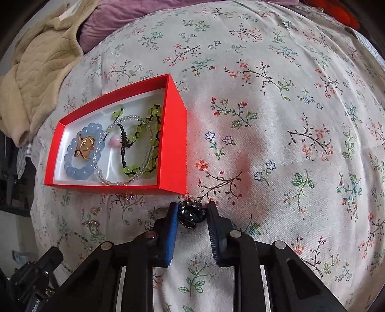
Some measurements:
Seen from the camera, the red rectangular cardboard box at <172, 135> lies at a depth of 106 mm.
In terms of distance to the camera, between the floral bedspread at <277, 120> and pixel <171, 41> the larger belongs to pixel <171, 41>.
The dark rhinestone ornament at <191, 213> appears at a camera distance of 118 mm.
The floral-print bed cover at <277, 144> sits 119 mm from the camera.
The distance from the camera to pixel <152, 155> is 102 mm.
The z-distance from the camera to pixel <135, 127> is 118 mm.
Of pixel <294, 207> and pixel <206, 172>, the shallower in depth is pixel <294, 207>.
The dark rhinestone ornament at <191, 213> lies at a distance from the floral-print bed cover at <277, 144> of about 98 mm.
